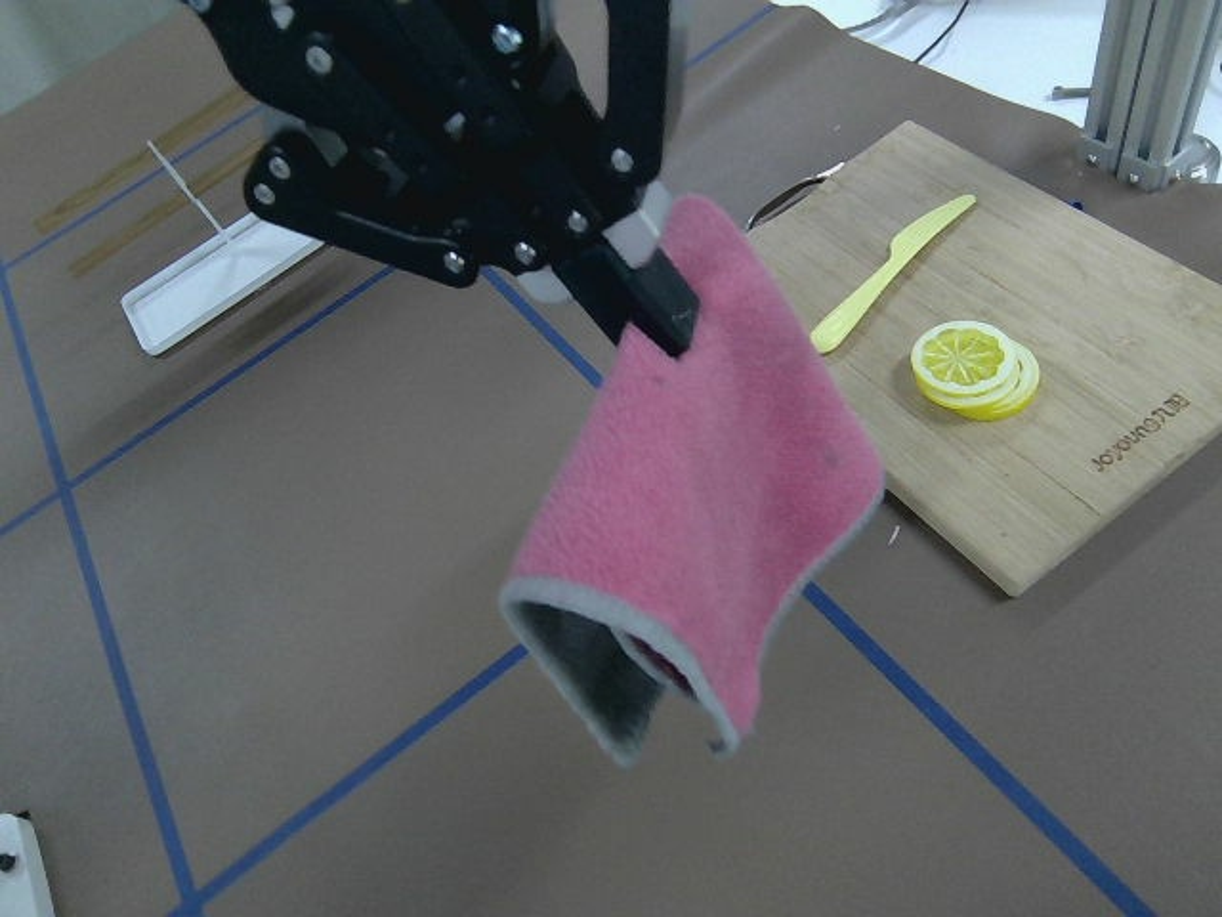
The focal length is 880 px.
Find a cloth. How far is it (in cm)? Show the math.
Pixel: (718, 472)
Edges: (600, 743), (793, 315)
Size in the image = √((793 - 600)² + (743 - 315)²) = 470 px
Actual size ≈ 13.9 cm
Depth = focal length × actual size / size in the image = 880 × 13.9 / 470 = 26.0 cm
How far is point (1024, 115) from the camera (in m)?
0.686
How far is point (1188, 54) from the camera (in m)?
0.531
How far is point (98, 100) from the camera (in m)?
1.169
